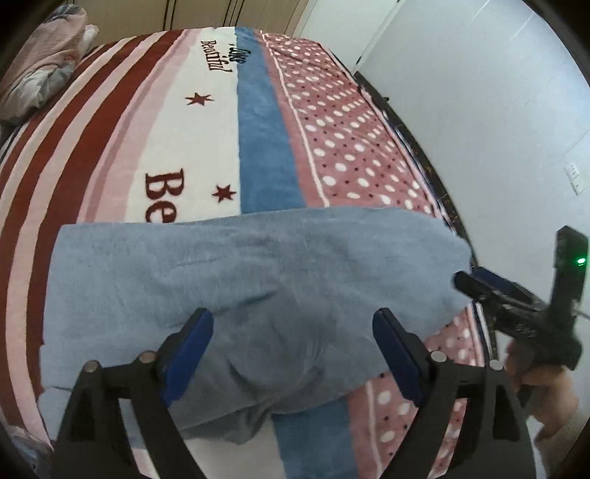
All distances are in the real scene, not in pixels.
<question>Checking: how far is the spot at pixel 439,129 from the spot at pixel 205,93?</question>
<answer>Around 1764 millimetres.</answer>
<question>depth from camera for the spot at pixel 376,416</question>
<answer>Around 193 millimetres.</answer>
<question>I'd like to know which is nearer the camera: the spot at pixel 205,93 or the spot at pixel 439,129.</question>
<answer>The spot at pixel 205,93.</answer>
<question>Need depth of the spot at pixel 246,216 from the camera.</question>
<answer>Around 237 millimetres.</answer>
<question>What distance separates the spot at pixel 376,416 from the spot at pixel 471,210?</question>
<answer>Around 1628 millimetres.</answer>
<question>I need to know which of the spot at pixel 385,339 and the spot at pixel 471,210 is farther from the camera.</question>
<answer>The spot at pixel 471,210.</answer>
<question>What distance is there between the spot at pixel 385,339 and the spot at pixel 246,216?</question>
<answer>Around 187 millimetres.</answer>
